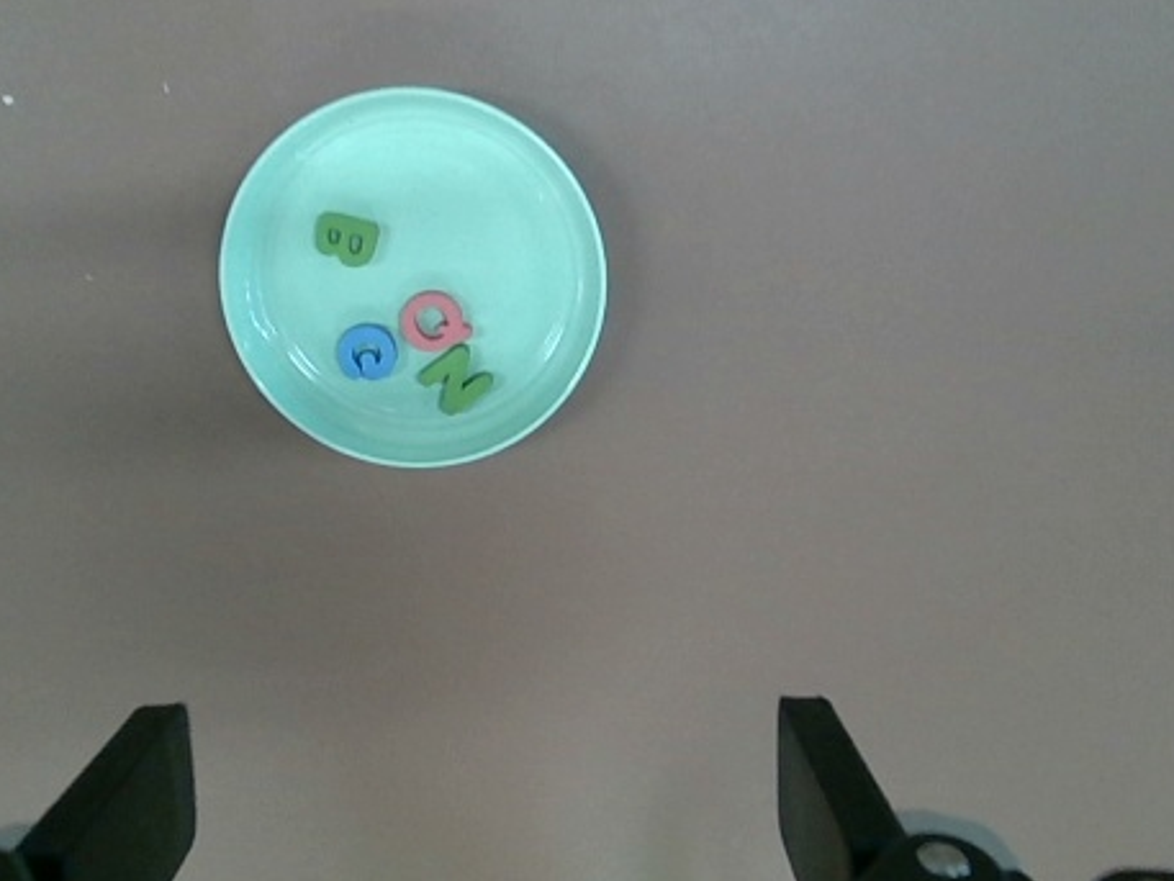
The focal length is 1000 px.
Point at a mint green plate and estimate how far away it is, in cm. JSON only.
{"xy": [484, 222], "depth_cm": 52.3}
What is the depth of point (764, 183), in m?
0.525
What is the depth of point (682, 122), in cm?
51.6
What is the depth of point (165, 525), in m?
0.570
